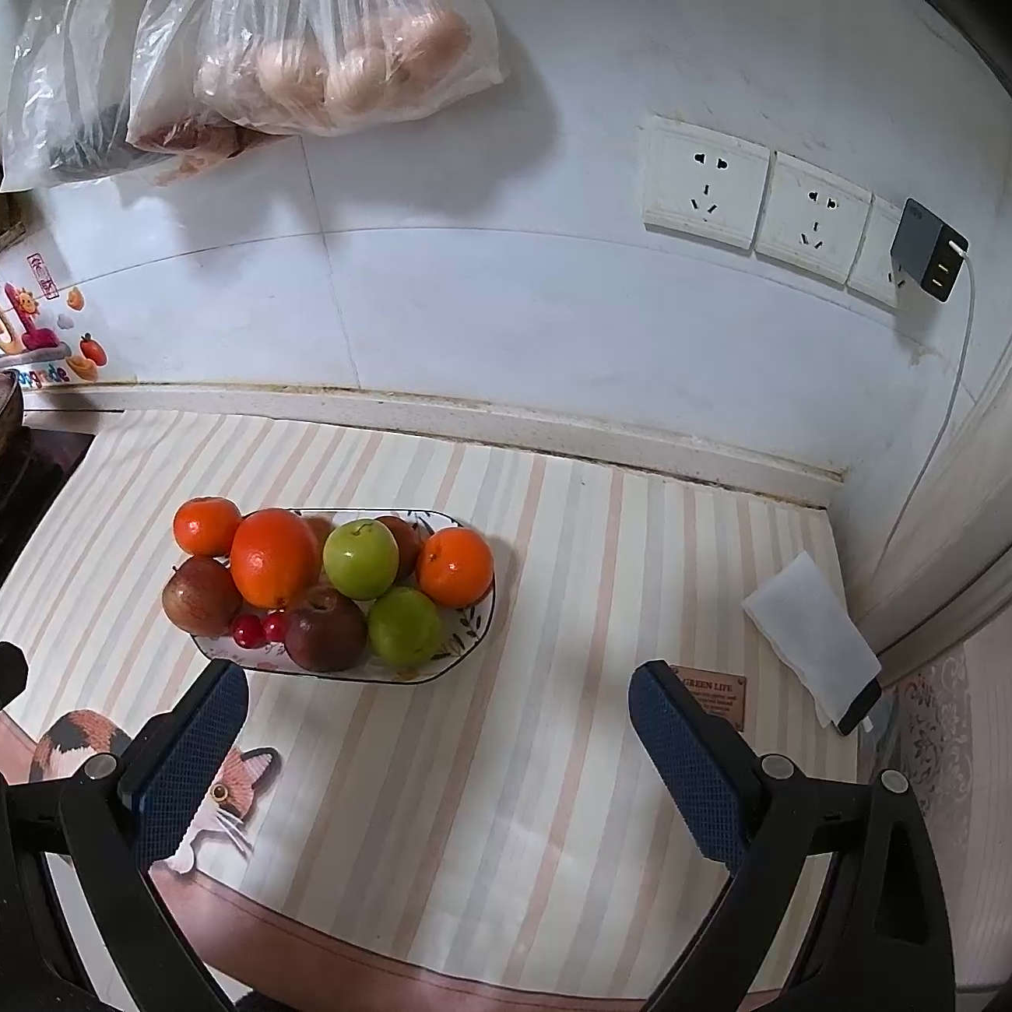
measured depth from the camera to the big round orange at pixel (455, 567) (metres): 0.356
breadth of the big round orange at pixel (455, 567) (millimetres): 58
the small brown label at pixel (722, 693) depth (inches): 12.9
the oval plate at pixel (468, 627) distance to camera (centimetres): 37.0
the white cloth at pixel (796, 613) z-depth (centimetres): 34.1
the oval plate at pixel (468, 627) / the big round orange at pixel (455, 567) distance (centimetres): 5.1
